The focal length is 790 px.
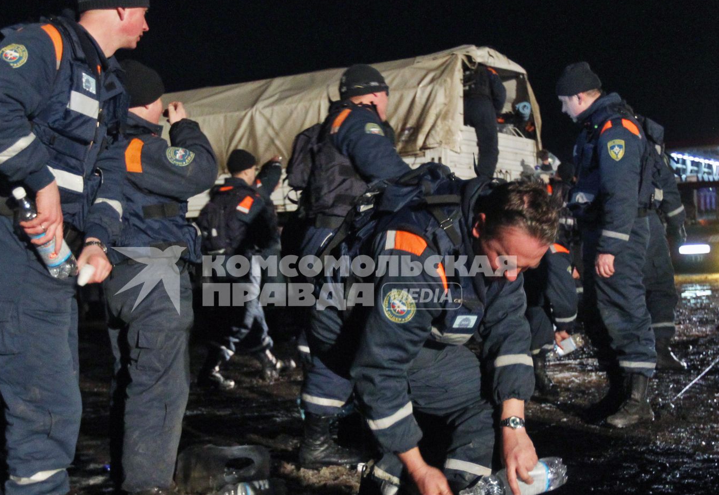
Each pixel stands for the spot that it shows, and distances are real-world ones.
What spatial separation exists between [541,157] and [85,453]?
9.55m

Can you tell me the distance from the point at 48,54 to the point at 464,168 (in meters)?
8.63

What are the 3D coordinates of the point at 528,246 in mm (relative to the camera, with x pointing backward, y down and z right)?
(-2487, -3, 522)

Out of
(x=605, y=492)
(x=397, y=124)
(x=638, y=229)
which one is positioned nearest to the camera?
(x=605, y=492)

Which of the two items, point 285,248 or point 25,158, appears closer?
point 25,158

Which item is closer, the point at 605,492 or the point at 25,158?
the point at 25,158

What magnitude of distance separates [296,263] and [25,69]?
2.87 m

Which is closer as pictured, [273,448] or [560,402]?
[273,448]

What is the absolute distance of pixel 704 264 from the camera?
709 inches

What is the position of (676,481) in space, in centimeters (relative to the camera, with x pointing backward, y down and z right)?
(-377, 110, 149)

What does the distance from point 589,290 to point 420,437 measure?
3096 millimetres

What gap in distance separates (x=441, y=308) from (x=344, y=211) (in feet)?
6.91

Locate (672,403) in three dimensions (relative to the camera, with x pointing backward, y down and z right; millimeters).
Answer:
(-5367, 1046, 2086)

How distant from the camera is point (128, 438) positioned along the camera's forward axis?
10.7 feet

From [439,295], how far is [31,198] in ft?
4.66

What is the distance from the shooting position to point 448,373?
2771 millimetres

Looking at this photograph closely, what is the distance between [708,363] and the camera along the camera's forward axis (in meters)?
6.89

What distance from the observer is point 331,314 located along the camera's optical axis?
9.29 feet

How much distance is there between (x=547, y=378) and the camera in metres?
5.88

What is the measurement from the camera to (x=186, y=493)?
11.7 ft

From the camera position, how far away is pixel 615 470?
155 inches

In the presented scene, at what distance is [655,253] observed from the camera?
599 cm

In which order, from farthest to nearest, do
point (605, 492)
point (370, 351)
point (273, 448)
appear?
point (273, 448), point (605, 492), point (370, 351)
